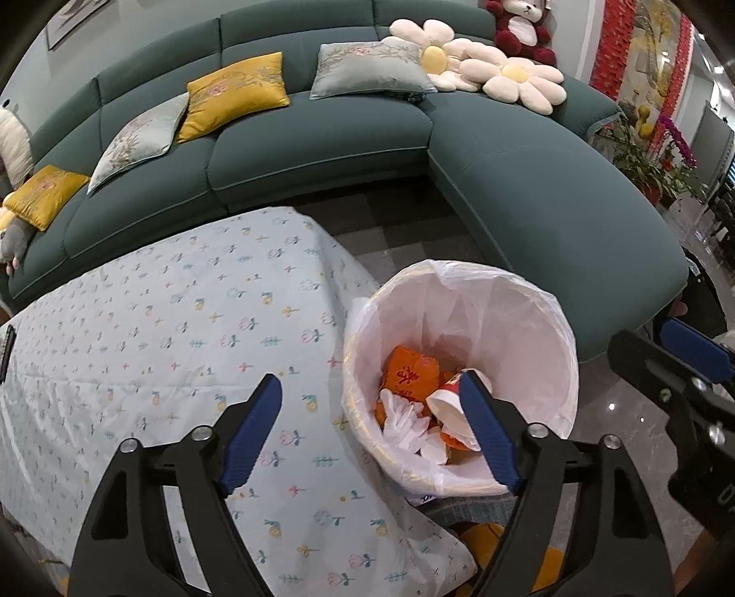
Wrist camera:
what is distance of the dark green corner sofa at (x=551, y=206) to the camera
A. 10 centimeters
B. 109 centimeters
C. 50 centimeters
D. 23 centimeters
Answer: C
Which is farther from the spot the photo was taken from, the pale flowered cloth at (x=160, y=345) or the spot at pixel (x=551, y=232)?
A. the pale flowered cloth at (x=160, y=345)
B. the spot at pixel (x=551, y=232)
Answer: B
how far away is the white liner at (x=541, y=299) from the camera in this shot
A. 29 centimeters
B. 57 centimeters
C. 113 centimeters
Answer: A
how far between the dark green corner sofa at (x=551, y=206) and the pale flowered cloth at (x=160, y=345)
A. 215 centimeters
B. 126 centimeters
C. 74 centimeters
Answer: C
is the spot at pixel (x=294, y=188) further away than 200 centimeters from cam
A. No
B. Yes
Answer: A
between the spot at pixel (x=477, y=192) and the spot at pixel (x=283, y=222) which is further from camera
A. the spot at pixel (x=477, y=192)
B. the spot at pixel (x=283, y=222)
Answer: A
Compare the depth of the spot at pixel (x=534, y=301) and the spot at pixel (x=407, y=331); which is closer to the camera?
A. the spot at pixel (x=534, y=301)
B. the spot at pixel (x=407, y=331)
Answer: A
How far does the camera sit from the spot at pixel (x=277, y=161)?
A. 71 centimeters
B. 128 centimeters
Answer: A
